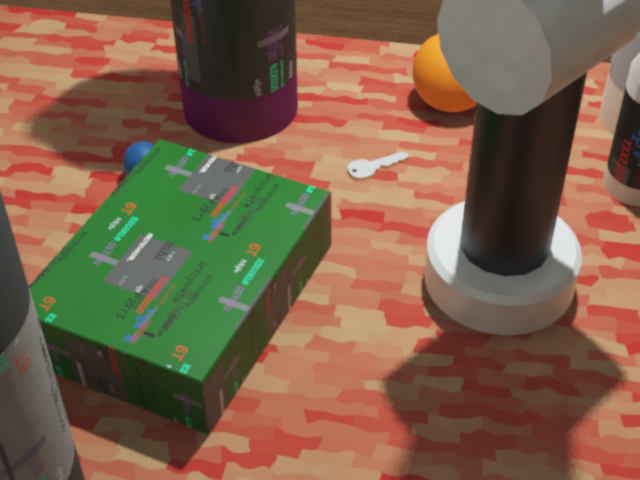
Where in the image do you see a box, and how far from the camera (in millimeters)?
[181, 281], 620 millimeters

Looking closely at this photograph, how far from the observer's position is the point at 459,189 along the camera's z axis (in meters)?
0.749

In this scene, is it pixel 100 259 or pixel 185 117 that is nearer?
pixel 100 259

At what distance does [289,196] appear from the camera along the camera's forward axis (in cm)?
67.2

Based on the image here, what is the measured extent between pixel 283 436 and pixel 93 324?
0.407ft

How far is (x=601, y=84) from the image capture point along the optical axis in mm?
836

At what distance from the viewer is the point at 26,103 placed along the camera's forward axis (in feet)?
2.700

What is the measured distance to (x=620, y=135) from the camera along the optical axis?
0.712 metres

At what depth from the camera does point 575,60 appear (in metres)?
0.516

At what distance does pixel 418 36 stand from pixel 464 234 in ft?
5.690

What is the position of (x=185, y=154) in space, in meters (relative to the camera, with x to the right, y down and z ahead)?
(-0.089, -0.056, 0.701)

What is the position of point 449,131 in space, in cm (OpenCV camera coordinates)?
(9.7, -8.1, 79.5)

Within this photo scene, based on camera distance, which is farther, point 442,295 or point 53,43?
point 53,43

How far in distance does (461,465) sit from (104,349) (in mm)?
207

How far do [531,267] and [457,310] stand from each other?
2.03 inches

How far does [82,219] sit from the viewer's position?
28.73 inches

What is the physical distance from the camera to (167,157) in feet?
2.295

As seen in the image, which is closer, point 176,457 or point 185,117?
point 176,457
